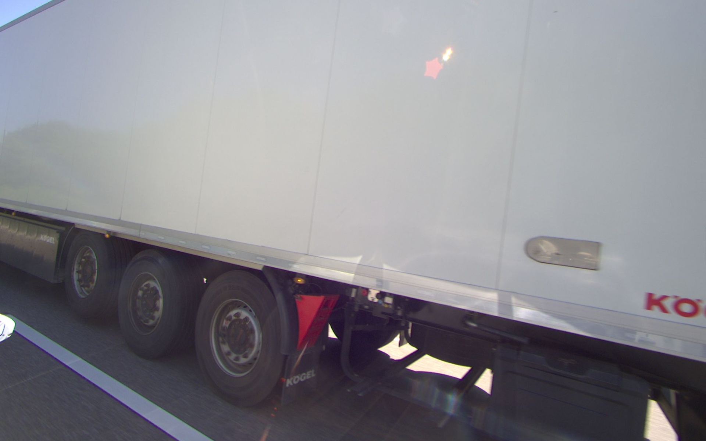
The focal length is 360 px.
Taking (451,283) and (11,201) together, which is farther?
(11,201)

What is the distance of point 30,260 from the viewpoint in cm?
493

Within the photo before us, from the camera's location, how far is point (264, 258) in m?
2.68

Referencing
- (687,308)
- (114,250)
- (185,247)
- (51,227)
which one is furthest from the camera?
(51,227)

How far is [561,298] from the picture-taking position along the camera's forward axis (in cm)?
172

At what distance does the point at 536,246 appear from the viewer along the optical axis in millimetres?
1789

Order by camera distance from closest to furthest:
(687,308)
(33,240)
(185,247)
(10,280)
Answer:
1. (687,308)
2. (185,247)
3. (33,240)
4. (10,280)

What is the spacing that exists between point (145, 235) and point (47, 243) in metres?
2.26

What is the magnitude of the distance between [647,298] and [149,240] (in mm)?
3699

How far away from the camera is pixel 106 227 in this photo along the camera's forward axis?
3.84 meters

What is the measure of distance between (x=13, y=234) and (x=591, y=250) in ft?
22.9

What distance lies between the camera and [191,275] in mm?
3398

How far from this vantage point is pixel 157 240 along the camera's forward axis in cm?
335

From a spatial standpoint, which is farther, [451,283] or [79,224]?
[79,224]

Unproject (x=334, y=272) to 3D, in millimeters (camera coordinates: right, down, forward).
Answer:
(-129, 269, 2383)

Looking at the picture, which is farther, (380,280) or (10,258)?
(10,258)

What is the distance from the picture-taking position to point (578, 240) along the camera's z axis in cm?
171

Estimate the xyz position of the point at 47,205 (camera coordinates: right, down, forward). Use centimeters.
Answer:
(-390, -30, 461)

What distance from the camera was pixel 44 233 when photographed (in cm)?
473

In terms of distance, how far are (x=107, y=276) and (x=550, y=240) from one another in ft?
14.1

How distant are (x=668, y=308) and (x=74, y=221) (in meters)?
5.36

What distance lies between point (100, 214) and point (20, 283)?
11.9 feet

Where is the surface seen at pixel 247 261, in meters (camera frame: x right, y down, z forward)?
(-0.81, 0.22, 2.73)
